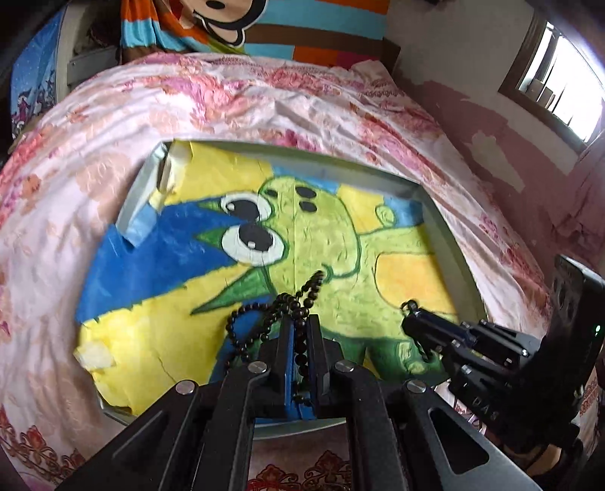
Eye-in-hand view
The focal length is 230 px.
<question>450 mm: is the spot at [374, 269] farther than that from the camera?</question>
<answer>No</answer>
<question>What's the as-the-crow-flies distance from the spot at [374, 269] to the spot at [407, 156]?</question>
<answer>493 mm</answer>
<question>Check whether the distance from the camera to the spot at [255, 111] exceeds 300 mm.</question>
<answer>Yes</answer>
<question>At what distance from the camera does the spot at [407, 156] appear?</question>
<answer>545 mm</answer>
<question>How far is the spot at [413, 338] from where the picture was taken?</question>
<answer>159 mm</answer>
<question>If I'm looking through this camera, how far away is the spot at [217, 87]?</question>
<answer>460 mm</answer>
